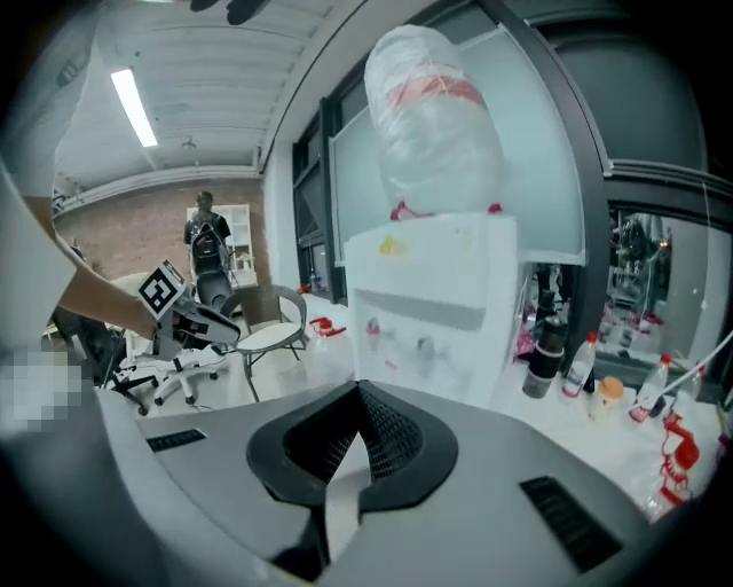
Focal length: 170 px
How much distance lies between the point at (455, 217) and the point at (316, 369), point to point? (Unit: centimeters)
83.7 centimeters.
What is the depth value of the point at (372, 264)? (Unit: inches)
11.3 inches.
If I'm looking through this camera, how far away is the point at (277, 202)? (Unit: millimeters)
1936 millimeters.
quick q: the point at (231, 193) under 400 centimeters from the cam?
Yes.
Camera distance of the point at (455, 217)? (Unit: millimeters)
170 millimeters.
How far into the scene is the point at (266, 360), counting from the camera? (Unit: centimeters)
133.7 centimeters.
